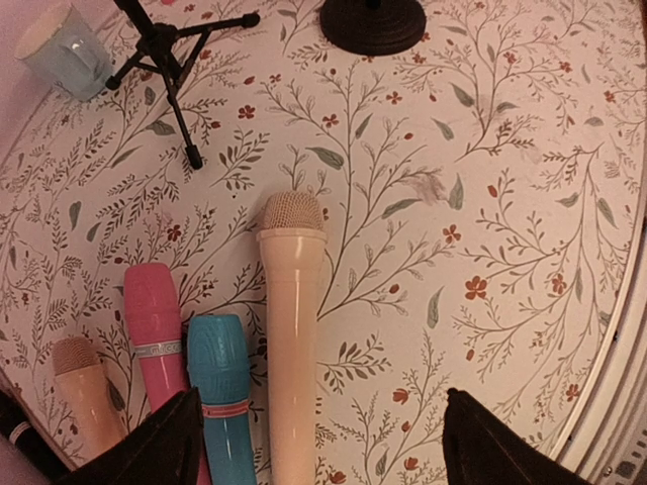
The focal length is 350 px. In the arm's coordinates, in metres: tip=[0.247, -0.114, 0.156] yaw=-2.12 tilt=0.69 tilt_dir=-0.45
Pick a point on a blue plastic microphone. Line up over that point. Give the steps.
Blue plastic microphone: pixel (218, 363)
Where the gripper would land: (340, 358)
Error right in the picture ≈ -0.078 m
Error up in the picture ≈ -0.001 m
Picture right, in the arm's axes = (cos(yaw), sin(yaw)) = (cos(-2.12), sin(-2.12)) = (-0.522, -0.853)
Picture up, in the arm's axes = (-sin(yaw), cos(yaw)) = (0.853, -0.522)
Move = error right * picture right + error up * picture up = -0.078 * (-0.522, -0.853) + (-0.001) * (0.853, -0.522) = (0.040, 0.067) m
Goal = tip + move = (0.247, -0.114) + (0.040, 0.067) = (0.287, -0.047) m
Distance to move = sqrt(0.040^2 + 0.067^2) = 0.078 m
Lined up before moving (within 0.02 m)? 0.078 >= 0.02, so no
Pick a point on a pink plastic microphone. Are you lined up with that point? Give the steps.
Pink plastic microphone: pixel (154, 320)
Where the gripper would land: (340, 358)
Error right in the picture ≈ -0.131 m
Error up in the picture ≈ 0.024 m
Picture right, in the arm's axes = (cos(yaw), sin(yaw)) = (cos(-2.12), sin(-2.12)) = (-0.522, -0.853)
Picture up, in the arm's axes = (-sin(yaw), cos(yaw)) = (0.853, -0.522)
Move = error right * picture right + error up * picture up = -0.131 * (-0.522, -0.853) + 0.024 * (0.853, -0.522) = (0.089, 0.099) m
Goal = tip + move = (0.247, -0.114) + (0.089, 0.099) = (0.336, -0.015) m
Distance to move = sqrt(0.089^2 + 0.099^2) = 0.133 m
Lined up (within 0.02 m)? 0.133 >= 0.02, so no
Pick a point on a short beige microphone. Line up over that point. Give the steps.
Short beige microphone: pixel (82, 381)
Where the gripper would land: (340, 358)
Error right in the picture ≈ -0.203 m
Error up in the picture ≈ -0.032 m
Picture right, in the arm's axes = (cos(yaw), sin(yaw)) = (cos(-2.12), sin(-2.12)) = (-0.522, -0.853)
Picture up, in the arm's axes = (-sin(yaw), cos(yaw)) = (0.853, -0.522)
Move = error right * picture right + error up * picture up = -0.203 * (-0.522, -0.853) + (-0.032) * (0.853, -0.522) = (0.079, 0.190) m
Goal = tip + move = (0.247, -0.114) + (0.079, 0.190) = (0.326, 0.076) m
Distance to move = sqrt(0.079^2 + 0.190^2) = 0.206 m
Lined up before moving (within 0.02 m)? 0.206 >= 0.02, so no
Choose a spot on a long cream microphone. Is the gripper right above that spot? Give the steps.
Long cream microphone: pixel (293, 237)
Where the gripper would land: (340, 358)
Error right in the picture ≈ -0.027 m
Error up in the picture ≈ 0.081 m
Picture right, in the arm's axes = (cos(yaw), sin(yaw)) = (cos(-2.12), sin(-2.12)) = (-0.522, -0.853)
Picture up, in the arm's axes = (-sin(yaw), cos(yaw)) = (0.853, -0.522)
Move = error right * picture right + error up * picture up = -0.027 * (-0.522, -0.853) + 0.081 * (0.853, -0.522) = (0.083, -0.019) m
Goal = tip + move = (0.247, -0.114) + (0.083, -0.019) = (0.330, -0.133) m
Distance to move = sqrt(0.083^2 + (-0.019)^2) = 0.085 m
Lined up (within 0.02 m)? 0.085 >= 0.02, so no
